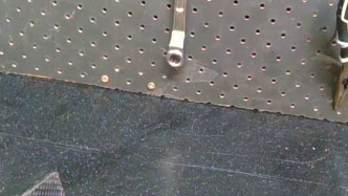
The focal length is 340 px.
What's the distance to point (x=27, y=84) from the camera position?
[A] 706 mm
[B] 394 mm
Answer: [B] 394 mm
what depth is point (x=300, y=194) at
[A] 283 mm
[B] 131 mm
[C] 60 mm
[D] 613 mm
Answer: [A] 283 mm
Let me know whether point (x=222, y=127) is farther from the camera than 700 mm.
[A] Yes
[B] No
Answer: [B] No
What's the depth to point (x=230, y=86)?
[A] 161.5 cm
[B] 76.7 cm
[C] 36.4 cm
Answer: [C] 36.4 cm
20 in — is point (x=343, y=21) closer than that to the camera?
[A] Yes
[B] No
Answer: [A] Yes
